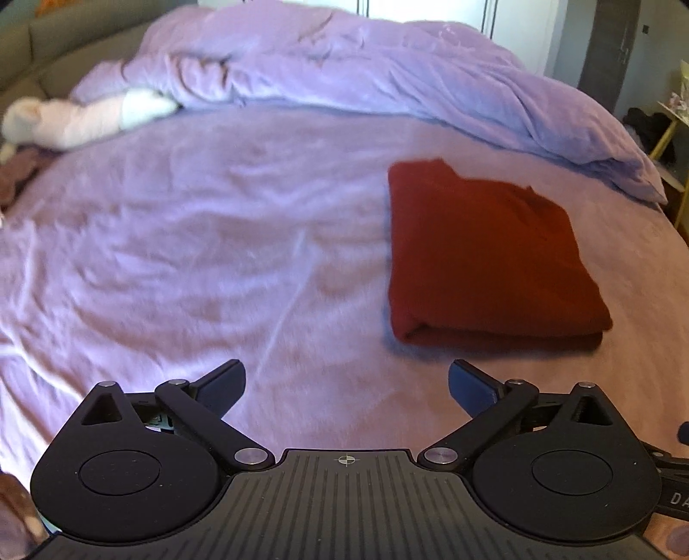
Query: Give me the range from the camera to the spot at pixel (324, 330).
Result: Depth: 27.7 centimeters.
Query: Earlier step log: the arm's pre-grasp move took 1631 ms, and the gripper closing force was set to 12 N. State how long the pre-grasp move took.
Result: 1631 ms
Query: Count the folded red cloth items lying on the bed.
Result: just one
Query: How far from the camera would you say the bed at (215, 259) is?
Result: 33.8 centimeters, roughly.
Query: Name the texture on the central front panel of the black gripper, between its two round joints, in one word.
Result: ridged
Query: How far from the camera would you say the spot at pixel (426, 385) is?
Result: 24.4 centimeters, roughly.
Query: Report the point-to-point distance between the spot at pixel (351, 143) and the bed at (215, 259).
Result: Close to 31.8 centimeters.
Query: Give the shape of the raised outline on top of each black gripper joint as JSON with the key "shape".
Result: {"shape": "circle"}
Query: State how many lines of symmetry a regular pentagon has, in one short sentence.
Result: A regular pentagon has five lines of symmetry.
